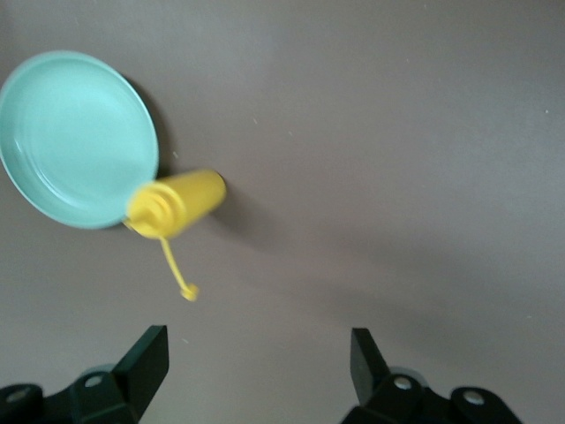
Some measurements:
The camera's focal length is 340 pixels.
If the image were displayed upside down on a monitor, which of the yellow squeeze bottle located at <168, 205> or the yellow strap located at <189, 291> would a viewer see further up the screen?
the yellow strap

In the unaltered camera image, is the yellow squeeze bottle located at <168, 205> to the right or left of the gripper?
left

